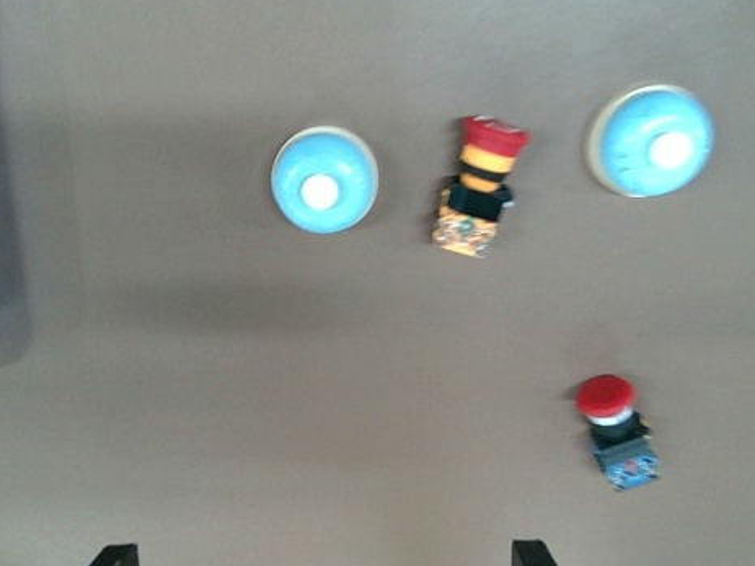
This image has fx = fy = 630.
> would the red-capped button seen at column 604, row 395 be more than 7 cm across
no
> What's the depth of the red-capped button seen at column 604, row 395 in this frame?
~16.6 in
